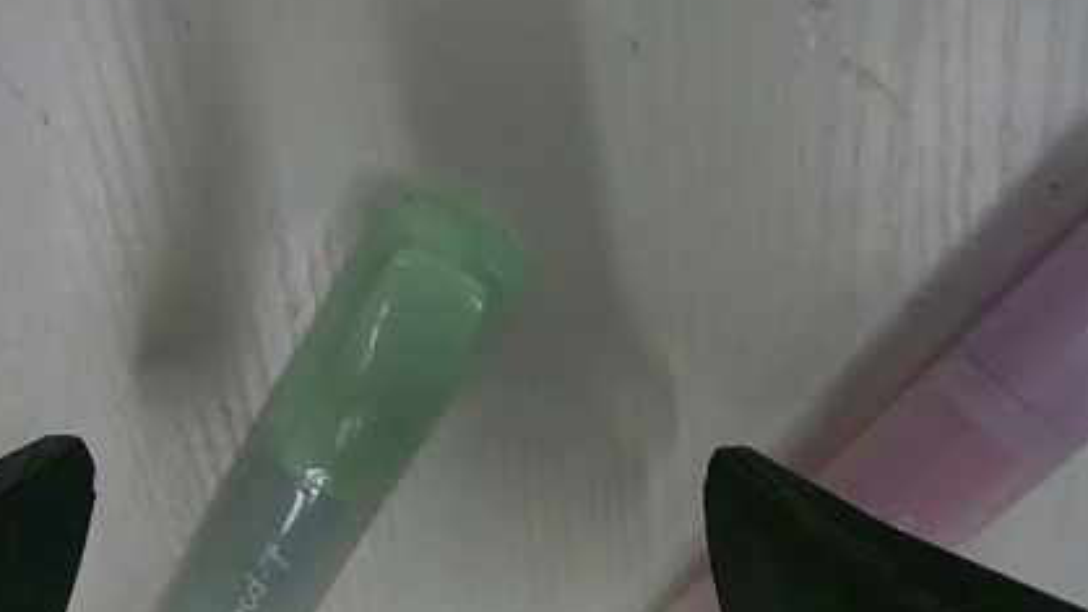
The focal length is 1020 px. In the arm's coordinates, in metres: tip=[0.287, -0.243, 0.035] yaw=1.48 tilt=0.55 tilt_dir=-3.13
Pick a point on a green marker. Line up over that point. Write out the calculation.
Green marker: at (430, 279)
Spot straight below the gripper: (392, 459)
Offset right in the image ≈ 0.005 m
Offset up in the image ≈ 0.029 m
Image right, in the arm's axes = (cos(yaw), sin(yaw)) = (cos(1.48), sin(1.48)) = (0.091, 0.996)
Image up, in the arm's axes = (-sin(yaw), cos(yaw)) = (-0.996, 0.091)
Move = offset right * image right + offset up * image up = 0.005 * (0.091, 0.996) + 0.029 * (-0.996, 0.091) = (-0.028, 0.008) m
New position = tip + move = (0.287, -0.243) + (-0.028, 0.008) = (0.259, -0.235) m
Length of the move = sqrt((-0.028)^2 + 0.008^2) = 0.029 m
Lined up already (within 0.02 m)? 0.029 >= 0.02, so no
